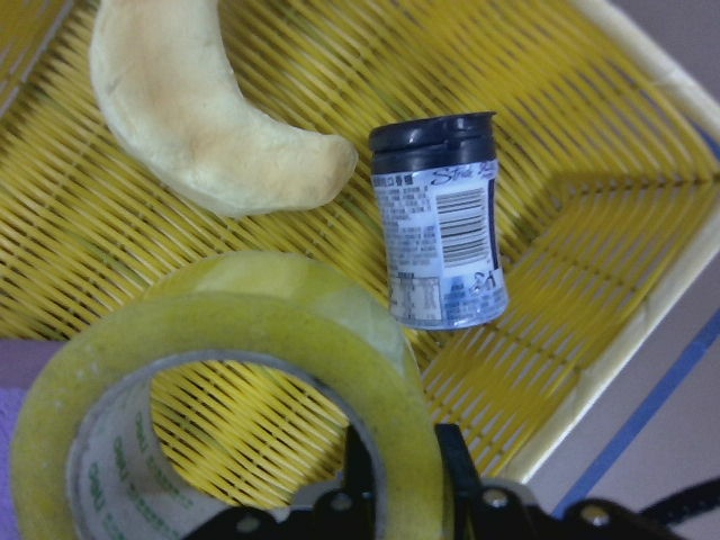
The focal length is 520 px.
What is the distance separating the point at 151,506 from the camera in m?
0.160

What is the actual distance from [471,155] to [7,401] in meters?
0.185

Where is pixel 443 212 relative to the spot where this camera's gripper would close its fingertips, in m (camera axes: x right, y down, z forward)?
(0.017, -0.079, 0.028)

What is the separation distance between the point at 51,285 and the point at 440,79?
195 mm

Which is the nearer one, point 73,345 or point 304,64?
point 73,345

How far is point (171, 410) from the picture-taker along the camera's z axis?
0.820 ft

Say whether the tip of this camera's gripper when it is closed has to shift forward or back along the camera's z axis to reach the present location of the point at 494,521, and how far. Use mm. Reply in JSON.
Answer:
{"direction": "back", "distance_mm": 54}

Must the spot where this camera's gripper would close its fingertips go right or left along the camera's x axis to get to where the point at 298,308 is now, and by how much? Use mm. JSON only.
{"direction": "left", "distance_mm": 27}

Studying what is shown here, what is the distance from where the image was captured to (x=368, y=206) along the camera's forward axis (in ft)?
0.772

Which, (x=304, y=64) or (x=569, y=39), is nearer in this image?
(x=569, y=39)

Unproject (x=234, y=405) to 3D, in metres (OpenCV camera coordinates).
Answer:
(-0.061, 0.064, 0.250)

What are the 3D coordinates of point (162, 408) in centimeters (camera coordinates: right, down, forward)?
(-9.5, 6.5, 24.8)

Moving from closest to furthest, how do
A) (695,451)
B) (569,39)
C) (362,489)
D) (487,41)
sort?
(362,489) → (569,39) → (487,41) → (695,451)

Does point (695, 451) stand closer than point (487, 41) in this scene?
No

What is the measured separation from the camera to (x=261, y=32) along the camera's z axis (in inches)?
8.40

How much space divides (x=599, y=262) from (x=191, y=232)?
17.4cm

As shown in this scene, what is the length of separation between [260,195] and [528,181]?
12.1 cm

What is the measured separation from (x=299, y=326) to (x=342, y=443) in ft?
0.508

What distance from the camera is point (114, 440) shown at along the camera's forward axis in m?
0.150

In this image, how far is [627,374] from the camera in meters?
0.262

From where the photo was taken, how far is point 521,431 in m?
0.202

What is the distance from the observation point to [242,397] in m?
0.249

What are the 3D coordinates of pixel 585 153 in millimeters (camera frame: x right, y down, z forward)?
(93, -49, 216)

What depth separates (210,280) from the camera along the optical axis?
128mm

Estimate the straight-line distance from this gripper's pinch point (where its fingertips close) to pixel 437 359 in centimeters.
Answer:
9.4

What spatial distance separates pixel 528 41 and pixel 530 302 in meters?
0.105

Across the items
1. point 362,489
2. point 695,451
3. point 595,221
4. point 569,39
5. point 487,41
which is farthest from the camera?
point 695,451
